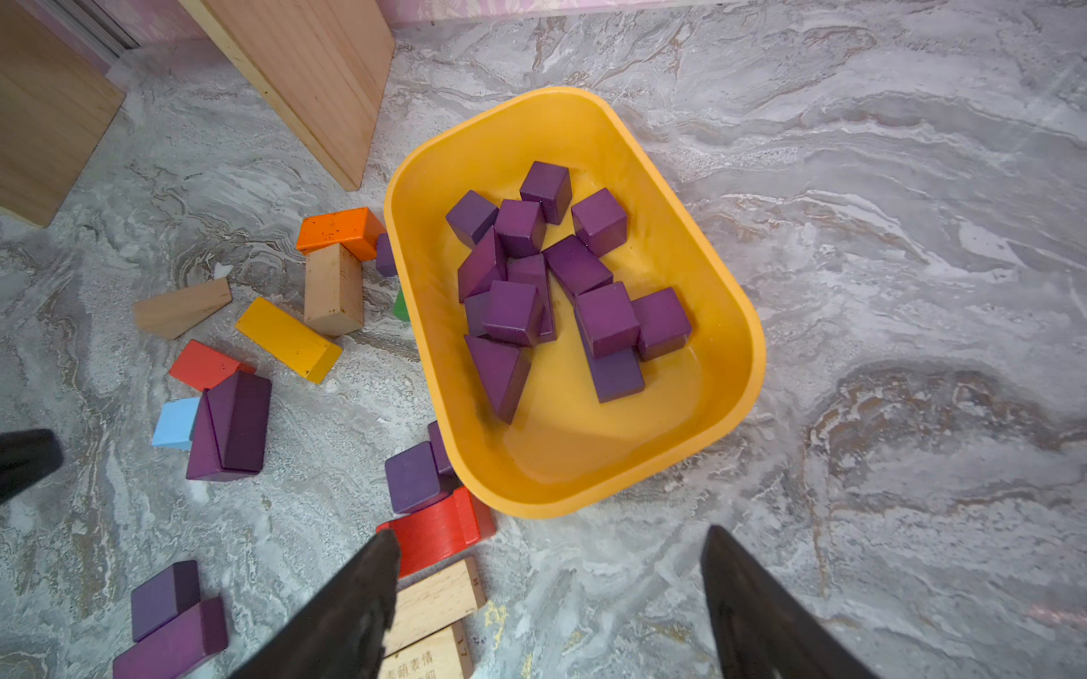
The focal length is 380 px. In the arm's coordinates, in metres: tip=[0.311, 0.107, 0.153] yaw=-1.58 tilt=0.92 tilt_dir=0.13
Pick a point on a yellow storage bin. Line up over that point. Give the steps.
Yellow storage bin: at (575, 448)
Where the gripper would land: (586, 538)
Error right in the picture ≈ -0.005 m
Error up in the picture ≈ 0.046 m
Picture right, in the arm's axes = (cos(yaw), sin(yaw)) = (cos(-1.58), sin(-1.58)) = (-0.009, -1.000)
Picture up, in the arm's axes = (-sin(yaw), cos(yaw)) = (1.000, -0.009)
Move = error right · picture right + error up · picture up = -0.005 · (-0.009, -1.000) + 0.046 · (1.000, -0.009) = (0.046, 0.005) m
New position = tip + move = (0.311, 0.107) + (0.046, 0.005) = (0.357, 0.112) m
Length of the move = √(0.046² + 0.005²) = 0.046 m
Already lined up (within 0.02 m)? 0.046 ≥ 0.02, so no
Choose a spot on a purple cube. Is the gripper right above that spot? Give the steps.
Purple cube: at (473, 215)
Where the gripper would land: (586, 538)
Error right in the picture ≈ -0.073 m
Error up in the picture ≈ 0.196 m
Picture right, in the arm's axes = (cos(yaw), sin(yaw)) = (cos(-1.58), sin(-1.58)) = (-0.009, -1.000)
Picture up, in the arm's axes = (-sin(yaw), cos(yaw)) = (1.000, -0.009)
Move = error right · picture right + error up · picture up = -0.073 · (-0.009, -1.000) + 0.196 · (1.000, -0.009) = (0.197, 0.071) m
New position = tip + move = (0.311, 0.107) + (0.197, 0.071) = (0.508, 0.178) m
Length of the move = √(0.197² + 0.071²) = 0.209 m
Lined up (within 0.02 m)? 0.209 ≥ 0.02, so no
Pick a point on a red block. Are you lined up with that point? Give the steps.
Red block: at (443, 529)
Where the gripper would land: (586, 538)
Error right in the picture ≈ -0.082 m
Error up in the picture ≈ 0.003 m
Picture right, in the arm's axes = (cos(yaw), sin(yaw)) = (cos(-1.58), sin(-1.58)) = (-0.009, -1.000)
Picture up, in the arm's axes = (-sin(yaw), cos(yaw)) = (1.000, -0.009)
Move = error right · picture right + error up · picture up = -0.082 · (-0.009, -1.000) + 0.003 · (1.000, -0.009) = (0.004, 0.082) m
New position = tip + move = (0.311, 0.107) + (0.004, 0.082) = (0.315, 0.189) m
Length of the move = √(0.004² + 0.082²) = 0.082 m
Lined up (within 0.02 m)? 0.082 ≥ 0.02, so no
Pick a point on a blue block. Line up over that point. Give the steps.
Blue block: at (179, 411)
Where the gripper would land: (586, 538)
Error right in the picture ≈ -0.281 m
Error up in the picture ≈ 0.069 m
Picture right, in the arm's axes = (cos(yaw), sin(yaw)) = (cos(-1.58), sin(-1.58)) = (-0.009, -1.000)
Picture up, in the arm's axes = (-sin(yaw), cos(yaw)) = (1.000, -0.009)
Move = error right · picture right + error up · picture up = -0.281 · (-0.009, -1.000) + 0.069 · (1.000, -0.009) = (0.072, 0.280) m
New position = tip + move = (0.311, 0.107) + (0.072, 0.280) = (0.383, 0.387) m
Length of the move = √(0.072² + 0.280²) = 0.289 m
Already lined up (within 0.02 m)? 0.289 ≥ 0.02, so no
